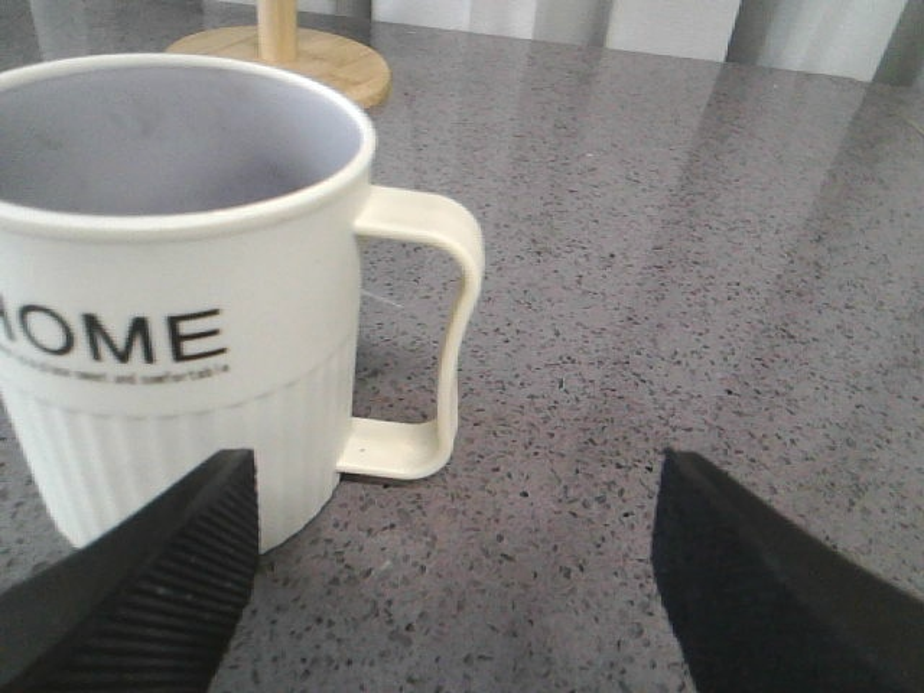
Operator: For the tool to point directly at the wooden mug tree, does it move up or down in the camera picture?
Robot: up
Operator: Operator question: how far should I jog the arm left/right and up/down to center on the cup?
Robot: 0.074 meters left, 0.037 meters up
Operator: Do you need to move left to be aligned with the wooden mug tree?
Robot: yes
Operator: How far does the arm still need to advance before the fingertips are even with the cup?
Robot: 0.090 meters
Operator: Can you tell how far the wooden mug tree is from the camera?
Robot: 0.434 meters
